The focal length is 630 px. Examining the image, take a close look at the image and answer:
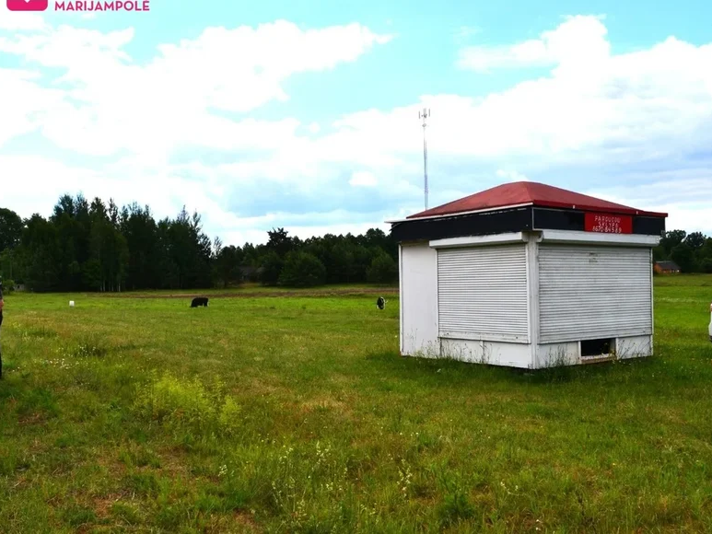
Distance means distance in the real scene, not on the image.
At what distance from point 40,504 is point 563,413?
6.32 meters

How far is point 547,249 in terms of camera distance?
11557 mm

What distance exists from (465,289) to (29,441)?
324 inches

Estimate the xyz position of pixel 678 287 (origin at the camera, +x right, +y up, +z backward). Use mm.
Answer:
(31597, -2037, -61773)

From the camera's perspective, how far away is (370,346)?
53.9 feet

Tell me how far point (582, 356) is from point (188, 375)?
7.38 meters

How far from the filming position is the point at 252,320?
27012mm

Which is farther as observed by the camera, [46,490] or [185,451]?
[185,451]

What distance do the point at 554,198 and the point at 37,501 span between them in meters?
9.90

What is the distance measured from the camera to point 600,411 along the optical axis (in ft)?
28.2

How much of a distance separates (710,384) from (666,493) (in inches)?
240

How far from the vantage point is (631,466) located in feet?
19.8

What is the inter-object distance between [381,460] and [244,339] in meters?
12.3

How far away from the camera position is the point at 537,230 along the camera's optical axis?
11182mm

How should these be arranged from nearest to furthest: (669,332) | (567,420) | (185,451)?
1. (185,451)
2. (567,420)
3. (669,332)

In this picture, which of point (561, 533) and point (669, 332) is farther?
point (669, 332)

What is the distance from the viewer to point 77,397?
8372mm

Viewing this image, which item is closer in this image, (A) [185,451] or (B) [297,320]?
(A) [185,451]

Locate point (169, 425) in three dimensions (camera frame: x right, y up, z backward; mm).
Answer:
(-2149, -1827, -7240)

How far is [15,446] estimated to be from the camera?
637 cm

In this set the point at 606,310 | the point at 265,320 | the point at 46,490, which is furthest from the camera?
the point at 265,320

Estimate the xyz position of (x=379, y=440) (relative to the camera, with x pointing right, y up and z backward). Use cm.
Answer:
(26, -188, -683)

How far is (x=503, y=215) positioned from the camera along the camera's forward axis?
37.9 feet
